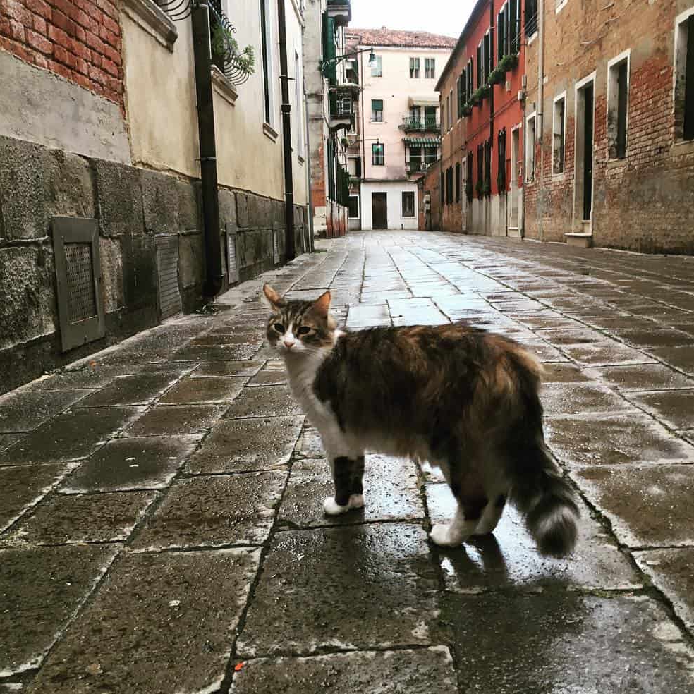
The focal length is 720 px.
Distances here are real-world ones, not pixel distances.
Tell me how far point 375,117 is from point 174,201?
53.5 meters

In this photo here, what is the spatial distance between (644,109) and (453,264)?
4.58 m

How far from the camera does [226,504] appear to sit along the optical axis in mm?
2241

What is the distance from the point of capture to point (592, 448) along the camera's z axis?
2586 mm

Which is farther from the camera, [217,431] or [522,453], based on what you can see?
[217,431]

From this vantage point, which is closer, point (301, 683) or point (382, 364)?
point (301, 683)

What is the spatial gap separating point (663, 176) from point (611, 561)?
11.2 meters

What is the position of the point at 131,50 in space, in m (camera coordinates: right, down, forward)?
(-1.65, -2.27, 5.53)

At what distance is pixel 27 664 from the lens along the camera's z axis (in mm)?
1457

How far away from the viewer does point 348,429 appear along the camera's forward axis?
201 centimetres

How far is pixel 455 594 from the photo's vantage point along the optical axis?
65.0 inches

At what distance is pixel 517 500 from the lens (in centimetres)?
171

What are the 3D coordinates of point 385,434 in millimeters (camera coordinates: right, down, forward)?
(103, 234, 1931)

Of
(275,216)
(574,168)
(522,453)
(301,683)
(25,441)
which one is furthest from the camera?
(574,168)

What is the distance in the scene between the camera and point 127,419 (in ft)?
10.6

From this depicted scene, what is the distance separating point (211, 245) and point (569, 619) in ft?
20.4

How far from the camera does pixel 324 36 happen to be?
24023mm

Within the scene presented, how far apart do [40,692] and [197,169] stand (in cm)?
639

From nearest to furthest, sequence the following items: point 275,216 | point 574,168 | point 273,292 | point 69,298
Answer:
point 273,292, point 69,298, point 275,216, point 574,168

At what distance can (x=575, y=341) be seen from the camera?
4.54 m

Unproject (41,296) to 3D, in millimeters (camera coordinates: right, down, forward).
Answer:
(-1687, -278, 3988)

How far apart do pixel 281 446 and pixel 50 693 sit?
150cm

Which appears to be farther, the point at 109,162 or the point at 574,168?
the point at 574,168
